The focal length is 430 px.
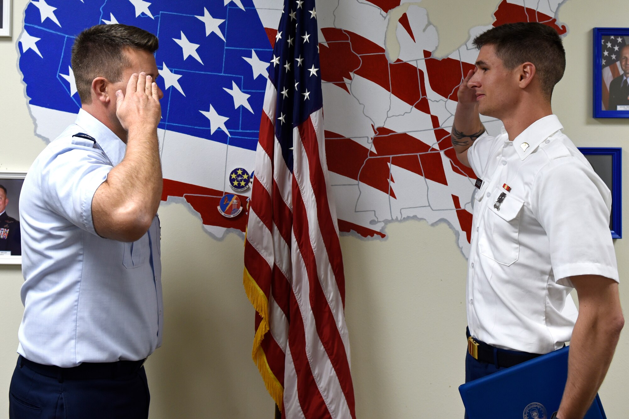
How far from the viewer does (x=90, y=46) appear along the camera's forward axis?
4.15 feet

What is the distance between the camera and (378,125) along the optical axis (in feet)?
6.20

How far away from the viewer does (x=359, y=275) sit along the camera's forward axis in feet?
6.24

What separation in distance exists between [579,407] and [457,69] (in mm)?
1374

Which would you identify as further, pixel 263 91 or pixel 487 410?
pixel 263 91

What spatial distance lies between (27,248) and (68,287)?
17 centimetres

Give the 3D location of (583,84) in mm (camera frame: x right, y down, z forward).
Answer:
(1174, -548, 1871)

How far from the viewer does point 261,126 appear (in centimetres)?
170

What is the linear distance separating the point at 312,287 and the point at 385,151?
2.23 ft

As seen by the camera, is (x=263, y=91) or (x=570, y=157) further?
(x=263, y=91)

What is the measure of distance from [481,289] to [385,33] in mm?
1181

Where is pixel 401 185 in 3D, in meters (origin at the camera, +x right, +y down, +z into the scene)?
(0.38, -0.11, 1.90)

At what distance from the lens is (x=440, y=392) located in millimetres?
1910

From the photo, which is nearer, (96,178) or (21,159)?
(96,178)

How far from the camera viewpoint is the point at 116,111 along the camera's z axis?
1227 millimetres

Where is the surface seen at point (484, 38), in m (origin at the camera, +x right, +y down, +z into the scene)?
(0.56, -0.56, 1.41)

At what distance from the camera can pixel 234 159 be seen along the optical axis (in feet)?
6.09

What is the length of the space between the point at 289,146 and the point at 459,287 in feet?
3.19

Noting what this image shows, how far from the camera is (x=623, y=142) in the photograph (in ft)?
6.13

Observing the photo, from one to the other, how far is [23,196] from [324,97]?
1.19 meters

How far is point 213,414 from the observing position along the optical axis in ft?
6.21
